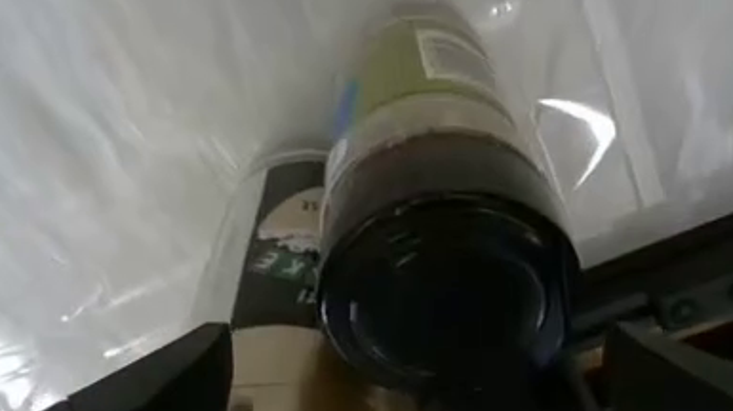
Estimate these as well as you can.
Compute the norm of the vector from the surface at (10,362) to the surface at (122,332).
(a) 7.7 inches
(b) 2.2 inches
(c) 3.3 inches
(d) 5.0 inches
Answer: b
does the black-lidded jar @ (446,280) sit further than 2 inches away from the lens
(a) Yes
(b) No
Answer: a
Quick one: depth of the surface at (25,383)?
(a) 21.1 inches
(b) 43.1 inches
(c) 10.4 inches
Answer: c
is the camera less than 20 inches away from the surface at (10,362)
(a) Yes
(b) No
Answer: a
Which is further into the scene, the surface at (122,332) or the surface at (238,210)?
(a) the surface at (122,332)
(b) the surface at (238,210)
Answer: a
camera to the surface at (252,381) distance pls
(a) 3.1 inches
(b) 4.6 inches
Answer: b
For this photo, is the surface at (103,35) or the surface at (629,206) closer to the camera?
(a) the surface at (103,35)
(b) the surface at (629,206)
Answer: a
